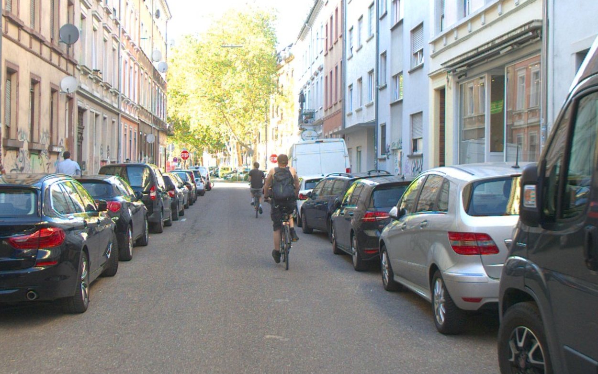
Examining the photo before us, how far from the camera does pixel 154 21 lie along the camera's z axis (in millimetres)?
57704

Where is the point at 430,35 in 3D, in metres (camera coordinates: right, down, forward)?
(3.94, -4.33, 23.48)

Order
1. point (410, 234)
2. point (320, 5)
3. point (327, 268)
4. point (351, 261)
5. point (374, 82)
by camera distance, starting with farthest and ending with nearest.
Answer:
point (320, 5) → point (374, 82) → point (351, 261) → point (327, 268) → point (410, 234)

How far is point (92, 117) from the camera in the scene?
106 feet

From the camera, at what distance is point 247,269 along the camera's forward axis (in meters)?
12.0

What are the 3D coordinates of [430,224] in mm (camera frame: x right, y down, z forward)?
(1377, 374, 8285)

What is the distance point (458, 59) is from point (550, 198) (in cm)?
1561

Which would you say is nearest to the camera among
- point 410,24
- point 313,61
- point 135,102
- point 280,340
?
point 280,340

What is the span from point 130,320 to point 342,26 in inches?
1409

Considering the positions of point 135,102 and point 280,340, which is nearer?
point 280,340

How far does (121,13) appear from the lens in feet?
131

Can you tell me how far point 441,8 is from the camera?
74.7 feet

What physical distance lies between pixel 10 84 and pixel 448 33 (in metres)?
12.1

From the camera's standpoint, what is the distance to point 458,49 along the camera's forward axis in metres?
20.6

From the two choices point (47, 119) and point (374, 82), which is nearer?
point (47, 119)

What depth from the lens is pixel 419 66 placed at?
24.6 meters

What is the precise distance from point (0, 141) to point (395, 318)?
1378cm

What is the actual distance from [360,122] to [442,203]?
2814cm

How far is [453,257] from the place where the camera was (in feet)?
24.8

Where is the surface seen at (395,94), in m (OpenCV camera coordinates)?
(3.58, -3.31, 29.18)

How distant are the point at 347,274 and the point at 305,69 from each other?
51.8 meters

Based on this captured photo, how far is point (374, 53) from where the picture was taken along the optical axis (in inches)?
1281

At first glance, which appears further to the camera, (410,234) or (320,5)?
(320,5)
